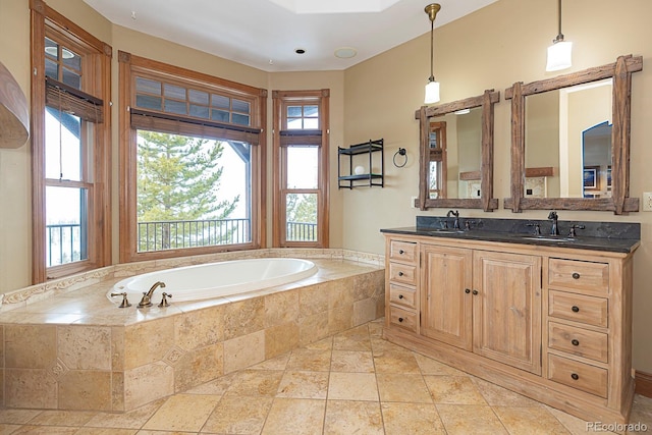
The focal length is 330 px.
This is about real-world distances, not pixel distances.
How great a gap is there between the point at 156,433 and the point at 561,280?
7.59 ft

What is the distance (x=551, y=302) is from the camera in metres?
1.90

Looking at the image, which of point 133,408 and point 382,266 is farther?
point 382,266

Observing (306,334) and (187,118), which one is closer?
(306,334)

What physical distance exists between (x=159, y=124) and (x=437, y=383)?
132 inches

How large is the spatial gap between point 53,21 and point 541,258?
373 cm

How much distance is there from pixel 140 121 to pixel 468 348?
11.3 ft

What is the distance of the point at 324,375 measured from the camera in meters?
2.27

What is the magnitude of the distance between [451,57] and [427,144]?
2.55 feet

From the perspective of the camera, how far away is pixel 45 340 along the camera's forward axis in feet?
6.16

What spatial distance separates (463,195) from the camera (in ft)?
9.46

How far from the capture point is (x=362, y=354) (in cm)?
259

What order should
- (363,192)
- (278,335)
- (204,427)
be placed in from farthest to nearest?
(363,192) → (278,335) → (204,427)

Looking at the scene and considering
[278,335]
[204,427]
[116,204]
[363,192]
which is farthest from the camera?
[363,192]

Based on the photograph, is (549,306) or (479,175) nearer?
(549,306)

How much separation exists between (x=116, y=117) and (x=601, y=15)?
3.87 metres

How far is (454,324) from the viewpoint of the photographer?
237 centimetres

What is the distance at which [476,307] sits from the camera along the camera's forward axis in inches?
88.5

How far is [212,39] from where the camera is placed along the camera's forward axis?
335cm

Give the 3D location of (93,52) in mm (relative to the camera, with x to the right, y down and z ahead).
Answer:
(-2030, -1439, 2902)

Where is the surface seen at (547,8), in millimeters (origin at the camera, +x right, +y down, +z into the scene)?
(1588, -1497, 2385)

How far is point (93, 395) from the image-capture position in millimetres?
1869

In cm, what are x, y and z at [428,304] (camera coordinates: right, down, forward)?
(78, 66, 253)
